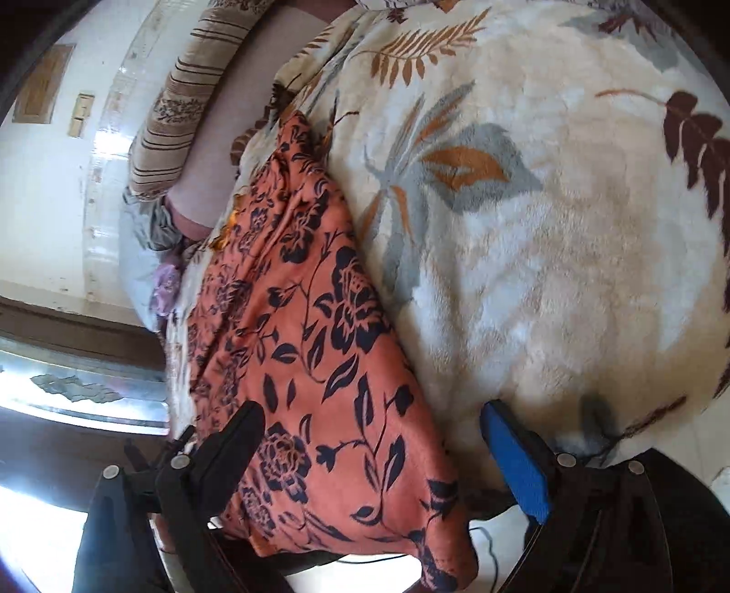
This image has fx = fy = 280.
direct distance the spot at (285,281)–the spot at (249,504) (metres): 0.244
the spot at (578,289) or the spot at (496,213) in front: spot at (578,289)
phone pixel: Can't see any phone
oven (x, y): No oven in this image
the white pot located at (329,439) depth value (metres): Not found
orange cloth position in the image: (310,328)
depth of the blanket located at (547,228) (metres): 0.088
